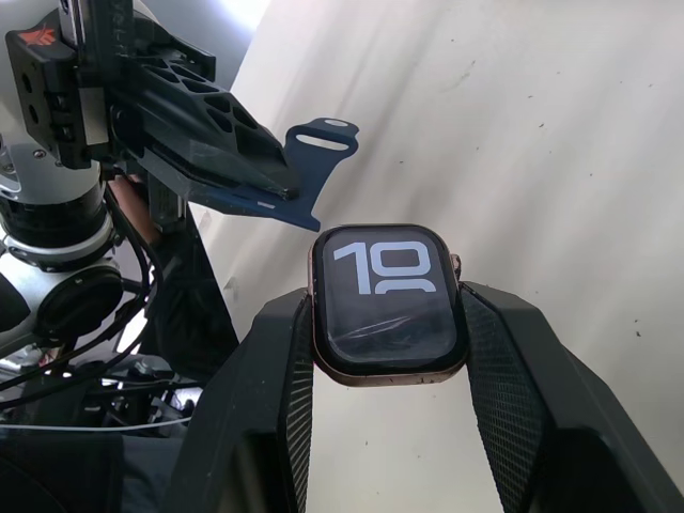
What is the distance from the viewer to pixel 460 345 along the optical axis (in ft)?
0.294

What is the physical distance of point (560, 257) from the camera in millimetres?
141

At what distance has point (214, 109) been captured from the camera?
0.112 m

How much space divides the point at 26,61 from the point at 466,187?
0.529 feet

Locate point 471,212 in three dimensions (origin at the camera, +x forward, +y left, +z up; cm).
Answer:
(17.9, -5.6, 1.9)

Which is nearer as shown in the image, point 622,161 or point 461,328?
point 461,328

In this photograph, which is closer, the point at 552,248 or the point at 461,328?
the point at 461,328

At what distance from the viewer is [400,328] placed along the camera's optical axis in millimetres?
93

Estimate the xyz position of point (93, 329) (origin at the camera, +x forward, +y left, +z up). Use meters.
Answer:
(0.320, 0.189, -0.056)

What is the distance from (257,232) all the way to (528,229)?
253 mm

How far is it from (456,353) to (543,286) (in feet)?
0.230

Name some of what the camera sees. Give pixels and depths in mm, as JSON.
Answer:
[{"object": "dark blue strap", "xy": [311, 172], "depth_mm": 121}]

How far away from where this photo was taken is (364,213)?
0.243m

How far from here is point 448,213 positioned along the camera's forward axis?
190 millimetres

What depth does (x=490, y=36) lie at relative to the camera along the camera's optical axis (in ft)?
0.671

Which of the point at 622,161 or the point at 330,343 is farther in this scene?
the point at 622,161

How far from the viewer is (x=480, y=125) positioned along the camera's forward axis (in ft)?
0.627

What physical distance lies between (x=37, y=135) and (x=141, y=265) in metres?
0.203
